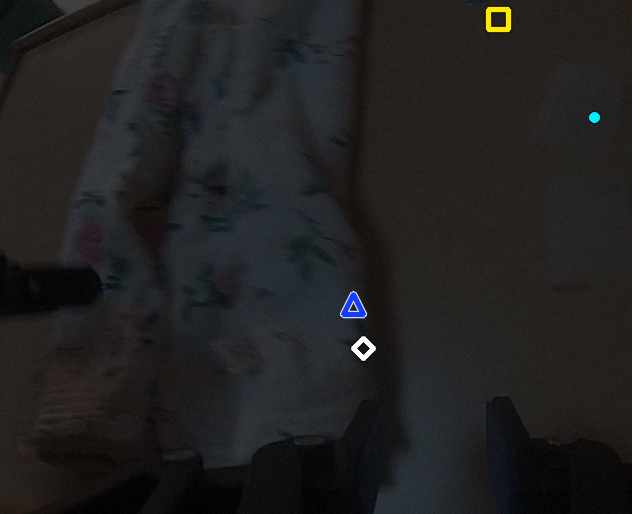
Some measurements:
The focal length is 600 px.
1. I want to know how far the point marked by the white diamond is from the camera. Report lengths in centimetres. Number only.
21.8
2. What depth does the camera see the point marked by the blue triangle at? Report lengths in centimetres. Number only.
22.4
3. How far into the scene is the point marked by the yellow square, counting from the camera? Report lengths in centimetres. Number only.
28.2
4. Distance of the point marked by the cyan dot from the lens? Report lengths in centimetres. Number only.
23.8
